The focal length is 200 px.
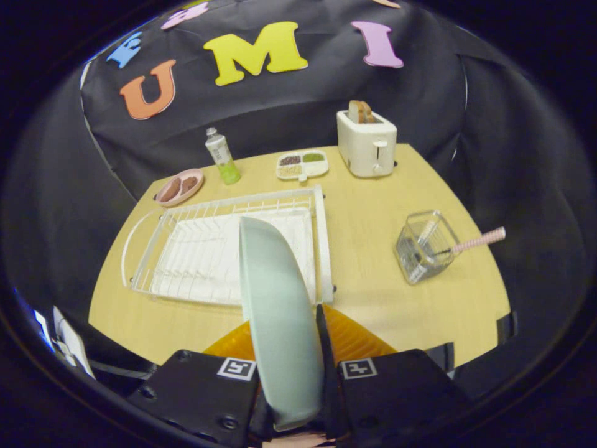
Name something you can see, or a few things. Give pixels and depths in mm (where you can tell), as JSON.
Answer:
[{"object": "pale green plate", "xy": [275, 311]}, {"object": "dish rack", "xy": [191, 249], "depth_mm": 435}, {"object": "pink saucer", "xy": [180, 187], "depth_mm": 646}, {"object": "tube", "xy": [222, 155], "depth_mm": 536}, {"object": "desk", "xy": [384, 298], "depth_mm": 286}, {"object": "white toaster", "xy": [367, 144], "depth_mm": 447}]

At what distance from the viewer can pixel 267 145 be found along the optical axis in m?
0.735

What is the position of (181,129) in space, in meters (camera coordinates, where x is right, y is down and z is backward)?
(-0.486, -0.452, -0.635)

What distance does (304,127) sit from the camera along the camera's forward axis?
671mm

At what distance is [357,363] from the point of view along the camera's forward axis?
6.1 centimetres

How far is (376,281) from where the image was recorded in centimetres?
31.4

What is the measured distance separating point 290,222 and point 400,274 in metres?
0.261

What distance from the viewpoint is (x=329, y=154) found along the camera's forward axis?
0.673m

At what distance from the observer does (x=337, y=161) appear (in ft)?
2.057

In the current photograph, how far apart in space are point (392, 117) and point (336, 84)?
25.9 centimetres

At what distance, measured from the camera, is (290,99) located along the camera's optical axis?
1.893ft

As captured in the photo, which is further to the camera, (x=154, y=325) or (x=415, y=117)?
(x=415, y=117)

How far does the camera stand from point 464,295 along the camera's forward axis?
9.50 inches

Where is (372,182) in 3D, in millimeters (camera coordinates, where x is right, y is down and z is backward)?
(205, -133, -518)

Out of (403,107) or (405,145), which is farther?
(405,145)

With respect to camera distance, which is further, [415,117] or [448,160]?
[448,160]

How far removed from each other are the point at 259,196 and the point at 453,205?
48.4 cm

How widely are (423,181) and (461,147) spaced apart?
441 mm
